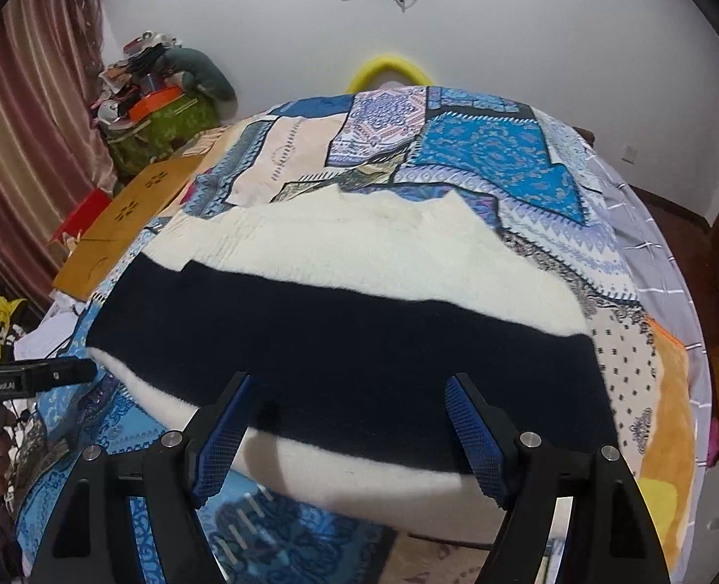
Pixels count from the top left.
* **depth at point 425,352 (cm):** 15.7
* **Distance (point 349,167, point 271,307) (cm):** 38.8
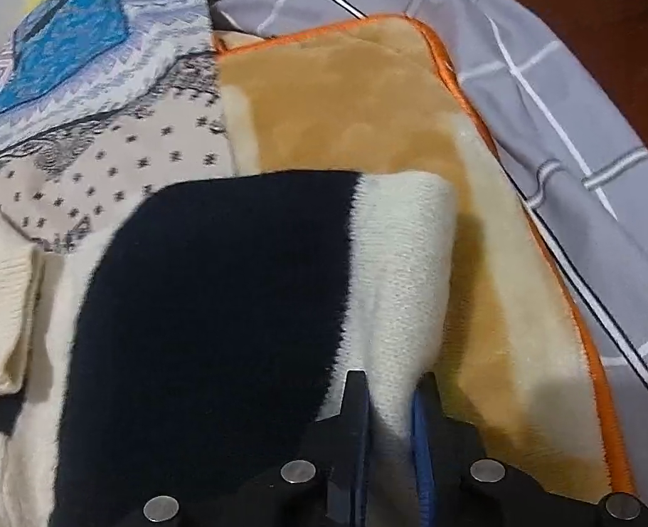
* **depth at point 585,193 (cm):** 15.5
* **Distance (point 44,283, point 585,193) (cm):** 25.2
